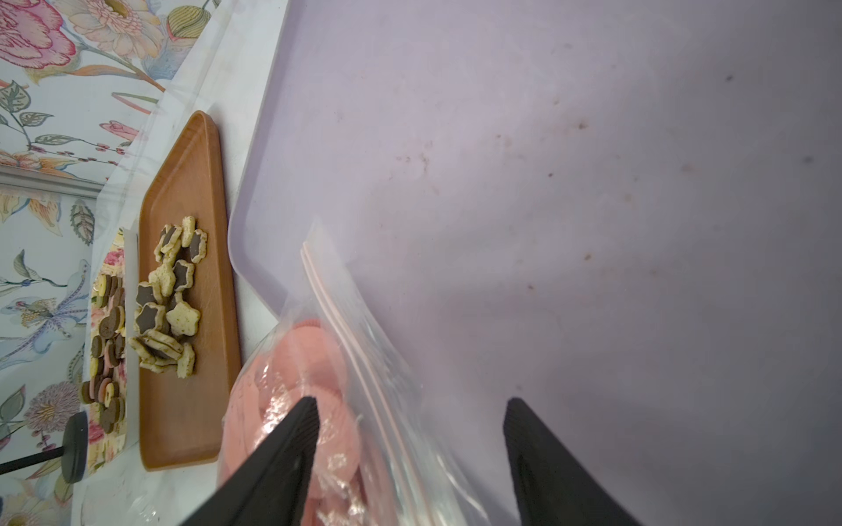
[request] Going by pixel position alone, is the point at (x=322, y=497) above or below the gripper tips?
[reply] below
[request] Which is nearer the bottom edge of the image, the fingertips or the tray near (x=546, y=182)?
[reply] the fingertips
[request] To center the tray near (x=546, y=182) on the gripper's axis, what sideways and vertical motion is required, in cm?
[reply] 4.9 right, 6.1 up
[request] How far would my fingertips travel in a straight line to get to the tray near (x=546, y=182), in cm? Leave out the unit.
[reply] 9.1
